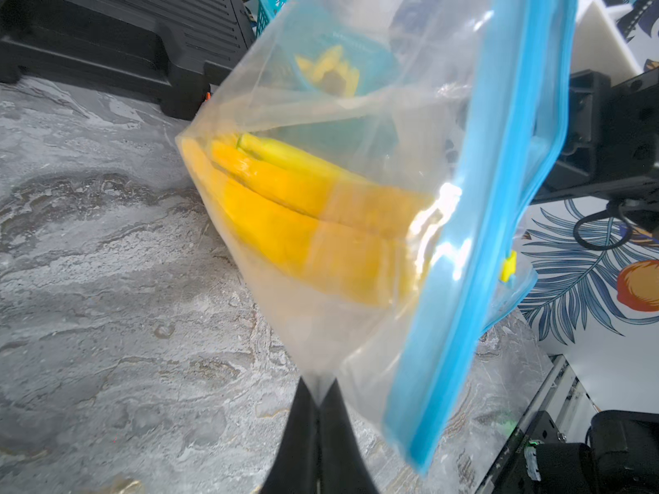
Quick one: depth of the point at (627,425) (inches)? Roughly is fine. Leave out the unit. 13
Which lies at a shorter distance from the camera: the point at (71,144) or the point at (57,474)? point at (57,474)
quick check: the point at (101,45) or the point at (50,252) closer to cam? point at (50,252)
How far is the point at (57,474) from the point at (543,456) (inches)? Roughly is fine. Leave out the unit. 19
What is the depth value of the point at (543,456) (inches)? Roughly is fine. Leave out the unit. 15
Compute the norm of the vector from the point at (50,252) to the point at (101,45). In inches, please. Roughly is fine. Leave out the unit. 8
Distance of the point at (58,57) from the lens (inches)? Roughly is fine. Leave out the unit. 9
